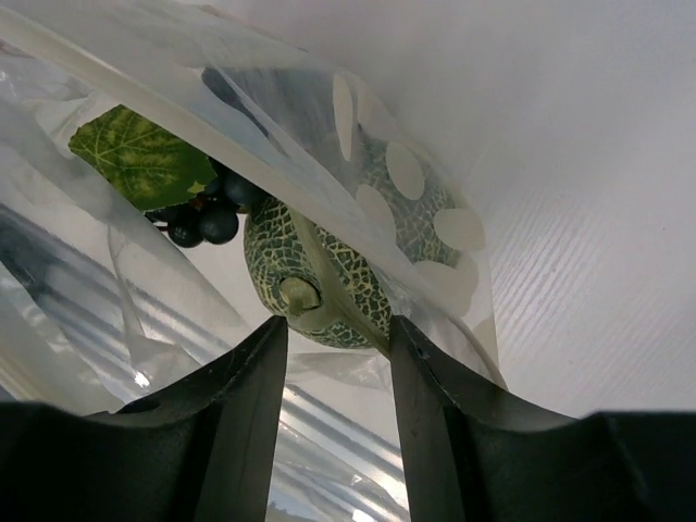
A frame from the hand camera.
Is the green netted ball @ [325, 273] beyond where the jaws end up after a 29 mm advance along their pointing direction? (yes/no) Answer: no
